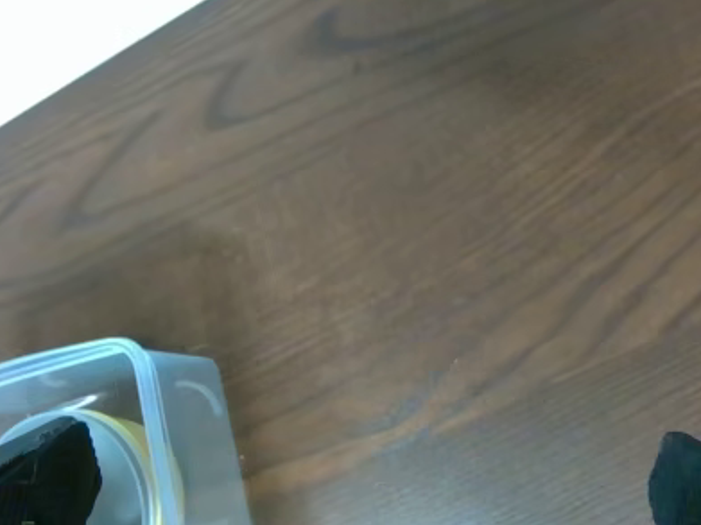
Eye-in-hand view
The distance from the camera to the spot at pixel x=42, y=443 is 9 cm.
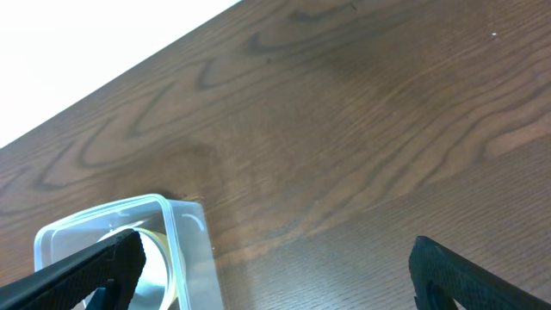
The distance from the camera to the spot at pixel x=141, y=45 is 43 cm.
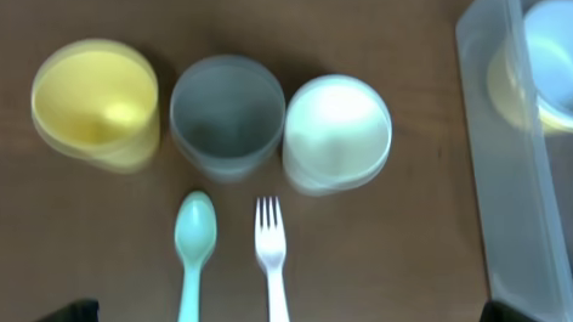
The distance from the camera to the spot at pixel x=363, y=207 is 35 cm.
